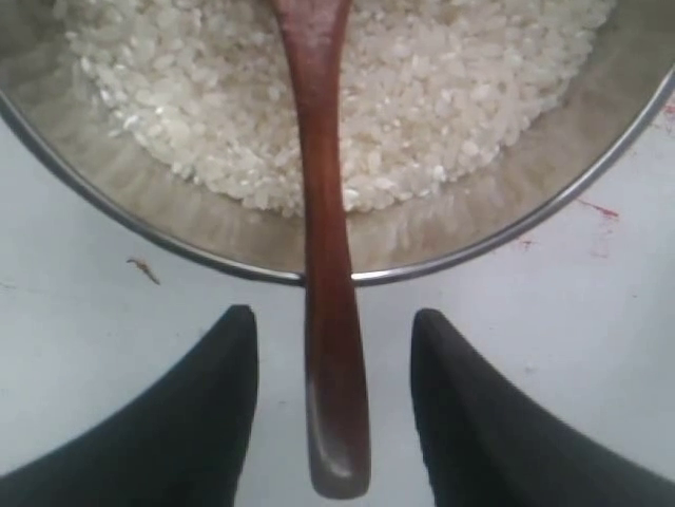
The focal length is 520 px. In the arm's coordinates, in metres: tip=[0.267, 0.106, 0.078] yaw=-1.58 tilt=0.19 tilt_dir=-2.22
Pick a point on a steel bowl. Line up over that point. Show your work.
Steel bowl: at (420, 237)
Where the gripper would land: (333, 368)
Offset right in the image ~ 0.024 m
Offset up in the image ~ 0.023 m
Image right, in the arm's axes = (cos(yaw), sin(yaw)) = (cos(-1.58), sin(-1.58)) = (-0.009, -1.000)
Image up, in the arm's axes = (-sin(yaw), cos(yaw)) = (1.000, -0.009)
Move = offset right * image right + offset up * image up = 0.024 * (-0.009, -1.000) + 0.023 * (1.000, -0.009) = (0.023, -0.024) m
Target = tip + move = (0.267, 0.106) + (0.023, -0.024) = (0.290, 0.082) m
Distance to move = sqrt(0.023**2 + (-0.024)**2) = 0.033 m
Already lined up (within 0.02 m)? 0.033 >= 0.02, so no
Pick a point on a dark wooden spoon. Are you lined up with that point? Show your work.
Dark wooden spoon: at (310, 23)
Where the gripper would land: (333, 368)
Offset right in the image ~ -0.005 m
Offset up in the image ~ 0.072 m
Image right, in the arm's axes = (cos(yaw), sin(yaw)) = (cos(-1.58), sin(-1.58)) = (-0.009, -1.000)
Image up, in the arm's axes = (-sin(yaw), cos(yaw)) = (1.000, -0.009)
Move = offset right * image right + offset up * image up = -0.005 * (-0.009, -1.000) + 0.072 * (1.000, -0.009) = (0.072, 0.004) m
Target = tip + move = (0.267, 0.106) + (0.072, 0.004) = (0.339, 0.110) m
Distance to move = sqrt(0.072**2 + 0.004**2) = 0.072 m
Lined up (within 0.02 m)? 0.072 >= 0.02, so no
